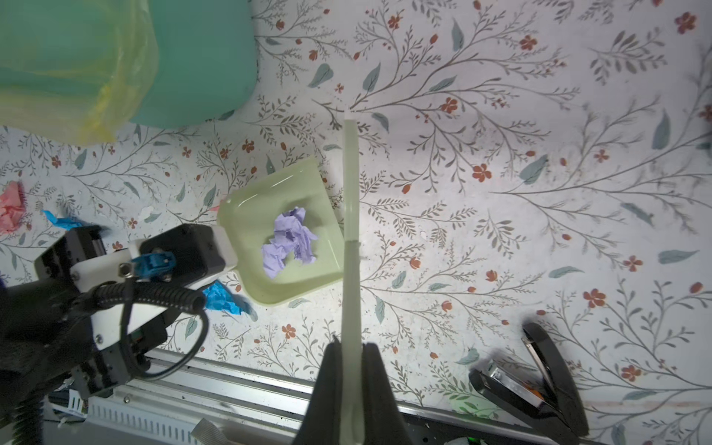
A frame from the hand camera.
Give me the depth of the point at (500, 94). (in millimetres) 258 millimetres.
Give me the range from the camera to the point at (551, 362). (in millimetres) 237 millimetres.
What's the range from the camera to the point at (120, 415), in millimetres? 385 millimetres.
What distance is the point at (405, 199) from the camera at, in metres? 0.284 metres.
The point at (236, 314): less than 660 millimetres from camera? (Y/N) Y.
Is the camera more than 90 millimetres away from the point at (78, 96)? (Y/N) Y.
